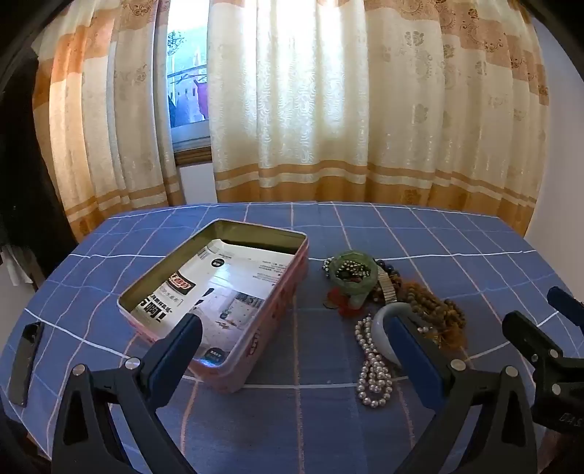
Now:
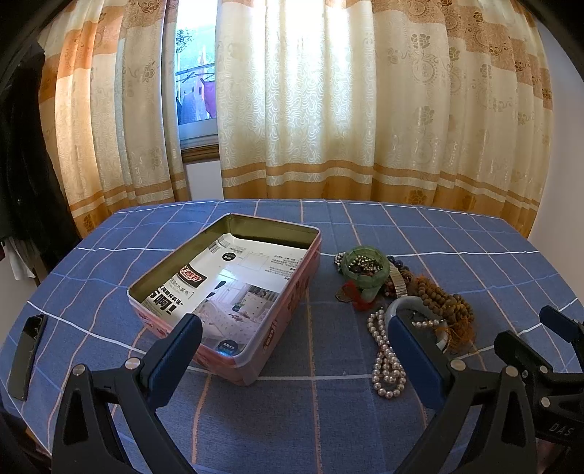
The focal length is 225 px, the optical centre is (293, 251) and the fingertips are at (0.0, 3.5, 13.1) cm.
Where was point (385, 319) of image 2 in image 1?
[372, 326]
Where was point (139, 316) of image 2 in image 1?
[130, 324]
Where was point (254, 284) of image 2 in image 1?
[241, 291]
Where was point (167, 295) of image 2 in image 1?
[157, 302]
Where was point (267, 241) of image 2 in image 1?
[256, 246]
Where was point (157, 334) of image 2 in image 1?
[147, 342]
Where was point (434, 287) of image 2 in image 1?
[425, 292]
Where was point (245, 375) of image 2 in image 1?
[230, 383]
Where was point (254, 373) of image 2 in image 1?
[239, 382]
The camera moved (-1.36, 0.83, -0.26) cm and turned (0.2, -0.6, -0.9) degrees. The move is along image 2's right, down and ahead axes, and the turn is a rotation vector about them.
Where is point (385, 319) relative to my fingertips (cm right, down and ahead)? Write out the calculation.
Match in image 1: (372, 326)
Lens distortion: too large to triangulate
Depth ≈ 19.9 cm
Right of the camera ≈ 8.9 cm
Down from the camera ≈ 6.6 cm
From the fingertips = (right, down, depth) − fingertips = (8.9, 6.6, 19.9) − (0.0, 3.5, 13.1) = (8.9, 3.1, 6.8) cm
Between the fingers? no
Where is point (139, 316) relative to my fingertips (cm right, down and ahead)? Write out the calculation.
Match in image 1: (130, 324)
Lens distortion: too large to triangulate
Depth ≈ 18.3 cm
Right of the camera ≈ -15.7 cm
Down from the camera ≈ 6.6 cm
From the fingertips = (right, down, depth) − fingertips = (-15.7, 6.6, 18.3) − (0.0, 3.5, 13.1) = (-15.7, 3.1, 5.2) cm
Between the fingers? no
